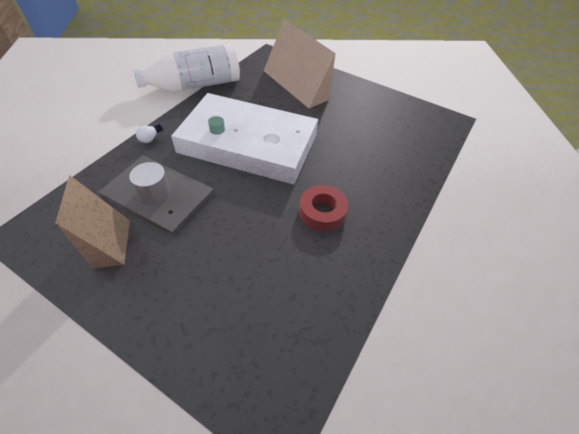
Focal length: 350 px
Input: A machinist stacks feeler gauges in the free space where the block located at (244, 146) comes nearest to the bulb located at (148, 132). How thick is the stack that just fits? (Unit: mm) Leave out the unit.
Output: 35
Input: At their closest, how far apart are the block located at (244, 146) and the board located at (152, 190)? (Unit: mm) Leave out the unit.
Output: 35
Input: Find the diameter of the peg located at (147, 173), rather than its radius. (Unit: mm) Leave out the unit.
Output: 41
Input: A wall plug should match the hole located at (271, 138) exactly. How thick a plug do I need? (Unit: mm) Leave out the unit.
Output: 24
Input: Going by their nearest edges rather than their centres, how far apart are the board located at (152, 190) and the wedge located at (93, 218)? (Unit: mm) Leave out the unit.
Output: 10
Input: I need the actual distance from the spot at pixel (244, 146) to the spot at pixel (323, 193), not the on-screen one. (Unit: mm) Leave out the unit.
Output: 130
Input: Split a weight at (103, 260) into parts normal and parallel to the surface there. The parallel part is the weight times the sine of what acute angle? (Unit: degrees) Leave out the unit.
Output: 90
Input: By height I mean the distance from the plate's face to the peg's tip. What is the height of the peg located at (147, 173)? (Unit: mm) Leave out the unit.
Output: 35
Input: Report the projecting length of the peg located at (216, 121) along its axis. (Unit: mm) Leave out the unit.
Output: 15
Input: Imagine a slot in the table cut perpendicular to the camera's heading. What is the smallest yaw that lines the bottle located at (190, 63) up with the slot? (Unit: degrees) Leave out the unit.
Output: 21
